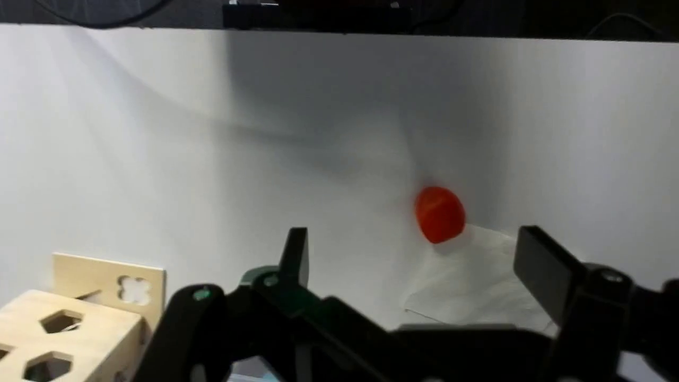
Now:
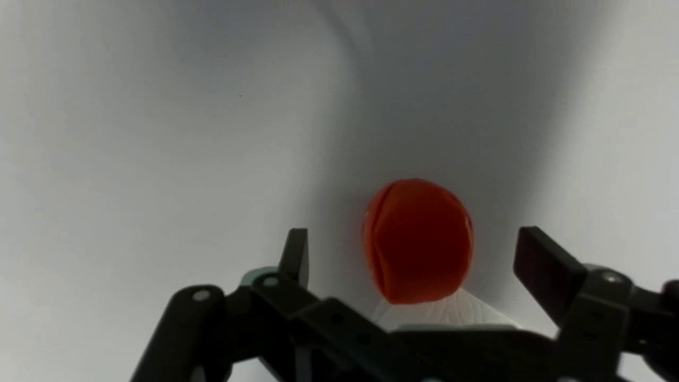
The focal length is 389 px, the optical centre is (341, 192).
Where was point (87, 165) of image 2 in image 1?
[288, 217]
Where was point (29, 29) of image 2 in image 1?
[245, 169]
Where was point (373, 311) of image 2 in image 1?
[431, 243]
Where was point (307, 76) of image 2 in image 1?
[370, 150]
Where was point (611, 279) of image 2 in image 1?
on the gripper
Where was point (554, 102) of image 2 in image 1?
[495, 124]
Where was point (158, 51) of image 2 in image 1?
[302, 160]
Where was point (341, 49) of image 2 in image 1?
[383, 133]
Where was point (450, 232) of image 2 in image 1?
[453, 209]
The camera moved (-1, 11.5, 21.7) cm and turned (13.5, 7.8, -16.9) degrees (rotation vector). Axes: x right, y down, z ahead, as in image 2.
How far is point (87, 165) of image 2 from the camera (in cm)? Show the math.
Match in image 1: (288, 217)
Lens distortion: small
With the camera's turn undone = (288, 217) rotated by (-13.5, -7.8, 16.9) degrees = (210, 287)
Disparity in x = 210 - 87 = 123 px
Pixels from centre = 210 - 341 = -131 px
Depth = (focal length * move right - pixels from centre * move ahead) / disparity = (389 * (-1) - (-131) * 21.7) / 123 = (-389 - (-2842.7)) / 123 = 2453.7 / 123 = 19.9 cm
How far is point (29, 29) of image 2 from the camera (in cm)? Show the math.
Match in image 1: (245, 169)
Lens distortion: small
With the camera's turn undone = (245, 169) rotated by (-13.5, -7.8, 16.9) degrees = (184, 225)
Disparity in y = 225 - 29 = 196 px
Pixels from centre = 225 - 192 = 33 px
Depth = (focal length * move down - pixels from centre * move ahead) / disparity = (389 * 11.5 - 33 * 21.7) / 196 = (4473.5 - 716.1) / 196 = 3757.4 / 196 = 19.2 cm
